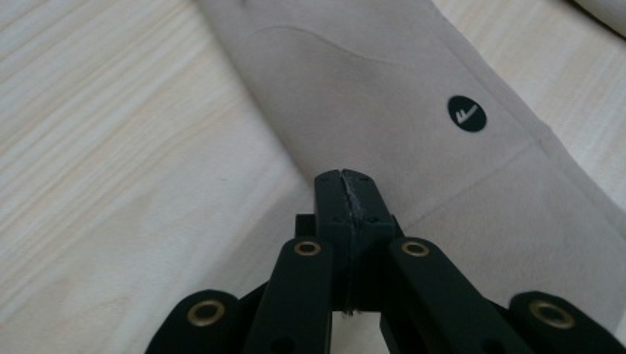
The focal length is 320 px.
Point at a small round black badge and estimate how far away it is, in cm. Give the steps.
Position in the image: (468, 115)
Opposite edges: (451, 98), (482, 129)
Size in pixels = √((482 - 451)² + (129 - 98)²) = 44 px
Actual size ≈ 1.6 cm
Depth = focal length × actual size / size in pixels = 320 × 1.6 / 44 = 11.6 cm
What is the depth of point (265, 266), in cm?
11.5
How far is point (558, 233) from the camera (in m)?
0.094
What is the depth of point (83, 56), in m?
0.142
